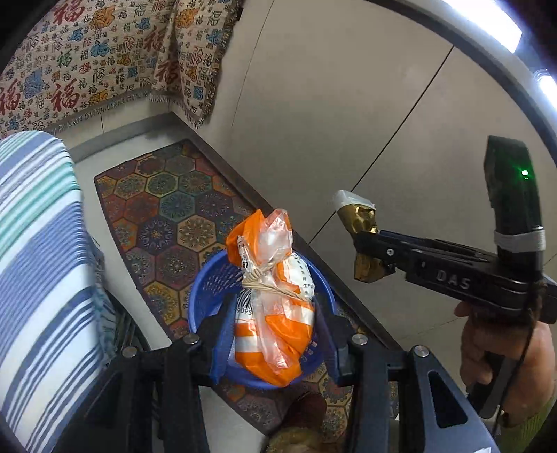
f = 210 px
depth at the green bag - green bag not found
camera depth of the point at x=164, y=327 - 40.3 cm
lens-to-point at x=376, y=353 distance - 6.3 cm
the upright orange-and-white bag depth value - 9.9 cm
